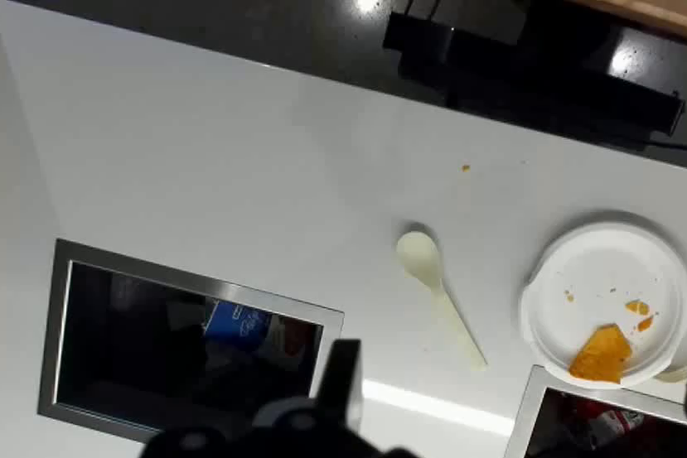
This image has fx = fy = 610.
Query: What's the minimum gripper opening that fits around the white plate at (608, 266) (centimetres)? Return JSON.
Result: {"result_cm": 14.0}
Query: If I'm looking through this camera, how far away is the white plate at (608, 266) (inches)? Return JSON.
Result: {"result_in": 21.2}
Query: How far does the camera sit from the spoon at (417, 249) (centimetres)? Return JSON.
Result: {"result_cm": 54.5}
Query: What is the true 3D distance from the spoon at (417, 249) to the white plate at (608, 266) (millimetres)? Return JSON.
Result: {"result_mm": 170}
